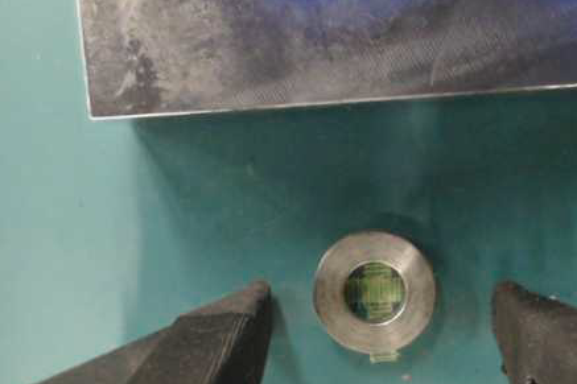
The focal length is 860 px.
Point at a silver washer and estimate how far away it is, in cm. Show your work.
Location: (376, 339)
Endpoints: (316, 273), (432, 312)
Apparent span = sqrt((432 - 316)^2 + (312 - 273)^2) = 122 px
True span ≈ 2.4 cm
Distance = focal length * true span / apparent span = 860 * 2.4 / 122 = 16.9 cm
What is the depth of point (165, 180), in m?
0.17
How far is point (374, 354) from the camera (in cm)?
17.2
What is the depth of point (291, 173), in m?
0.17
